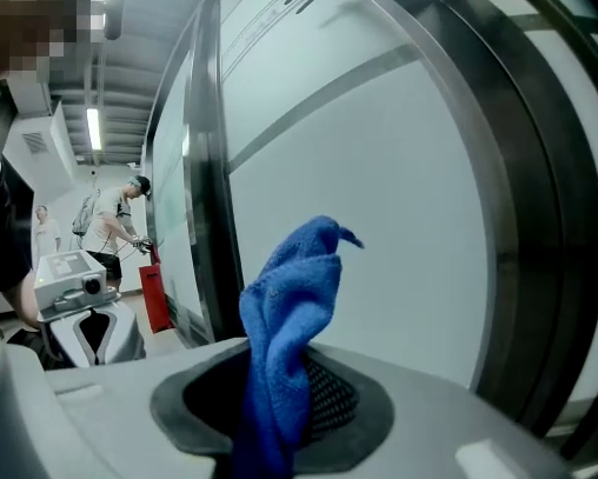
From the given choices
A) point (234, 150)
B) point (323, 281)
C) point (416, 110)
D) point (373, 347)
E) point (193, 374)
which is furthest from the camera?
point (234, 150)

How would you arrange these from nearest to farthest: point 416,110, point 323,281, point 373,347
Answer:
point 323,281 < point 416,110 < point 373,347

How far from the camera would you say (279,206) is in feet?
1.373

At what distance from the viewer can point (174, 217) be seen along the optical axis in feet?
3.600

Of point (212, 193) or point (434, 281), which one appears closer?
point (434, 281)

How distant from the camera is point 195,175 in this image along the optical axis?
57.6 centimetres

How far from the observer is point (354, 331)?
1.027 feet

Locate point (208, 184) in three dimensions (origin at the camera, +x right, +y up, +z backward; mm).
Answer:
(-333, 214, -603)

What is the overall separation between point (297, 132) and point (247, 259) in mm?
364

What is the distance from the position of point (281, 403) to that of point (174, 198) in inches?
54.71

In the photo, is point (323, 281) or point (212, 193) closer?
point (323, 281)

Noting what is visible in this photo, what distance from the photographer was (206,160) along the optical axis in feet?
1.982

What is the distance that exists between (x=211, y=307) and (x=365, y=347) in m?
0.508

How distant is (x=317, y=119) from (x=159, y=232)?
1.980m

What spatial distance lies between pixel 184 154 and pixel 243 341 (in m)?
0.772

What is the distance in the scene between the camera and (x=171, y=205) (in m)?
1.156

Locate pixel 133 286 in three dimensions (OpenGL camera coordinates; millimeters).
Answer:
(-3428, -943, -2695)

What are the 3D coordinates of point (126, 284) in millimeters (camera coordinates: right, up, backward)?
(-3562, -886, -2616)

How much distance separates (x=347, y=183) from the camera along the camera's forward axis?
0.312m

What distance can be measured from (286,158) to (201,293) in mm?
525

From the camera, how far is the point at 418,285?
0.246 metres

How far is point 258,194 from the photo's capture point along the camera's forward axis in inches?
18.31

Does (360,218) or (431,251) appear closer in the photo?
(431,251)
